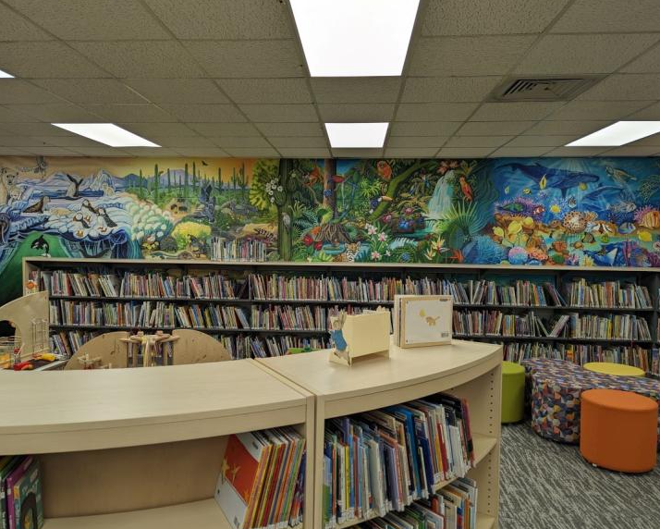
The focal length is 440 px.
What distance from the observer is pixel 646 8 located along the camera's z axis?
6.41 ft

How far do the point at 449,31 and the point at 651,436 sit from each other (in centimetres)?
312

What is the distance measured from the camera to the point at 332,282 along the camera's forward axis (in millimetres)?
5280

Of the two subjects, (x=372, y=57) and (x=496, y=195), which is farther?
(x=496, y=195)

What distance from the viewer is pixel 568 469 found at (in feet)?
10.8

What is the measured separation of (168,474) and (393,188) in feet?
15.3

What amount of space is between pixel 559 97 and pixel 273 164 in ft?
11.0

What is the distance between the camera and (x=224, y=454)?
132 cm

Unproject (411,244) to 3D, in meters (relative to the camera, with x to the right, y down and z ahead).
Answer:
(1.02, -0.25, 5.49)

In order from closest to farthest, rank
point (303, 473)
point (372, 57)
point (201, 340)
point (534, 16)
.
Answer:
point (303, 473) < point (534, 16) < point (372, 57) < point (201, 340)

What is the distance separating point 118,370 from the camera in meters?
1.44

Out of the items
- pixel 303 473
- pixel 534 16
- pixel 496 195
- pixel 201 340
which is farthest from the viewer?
pixel 496 195

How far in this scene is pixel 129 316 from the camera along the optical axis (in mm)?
5368

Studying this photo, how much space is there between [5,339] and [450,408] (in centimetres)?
360

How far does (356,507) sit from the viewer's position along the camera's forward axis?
1.27 metres

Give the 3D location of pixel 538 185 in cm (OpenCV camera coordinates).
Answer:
(253, -96, 534)

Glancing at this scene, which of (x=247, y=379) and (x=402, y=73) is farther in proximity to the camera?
(x=402, y=73)

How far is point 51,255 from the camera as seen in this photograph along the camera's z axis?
5.68 metres

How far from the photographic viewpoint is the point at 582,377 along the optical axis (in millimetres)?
3895

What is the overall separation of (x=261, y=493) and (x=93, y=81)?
9.47 ft

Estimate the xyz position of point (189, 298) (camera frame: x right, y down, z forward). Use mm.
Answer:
(-1705, 411, 5349)

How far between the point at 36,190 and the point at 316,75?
185 inches

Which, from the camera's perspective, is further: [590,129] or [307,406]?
[590,129]
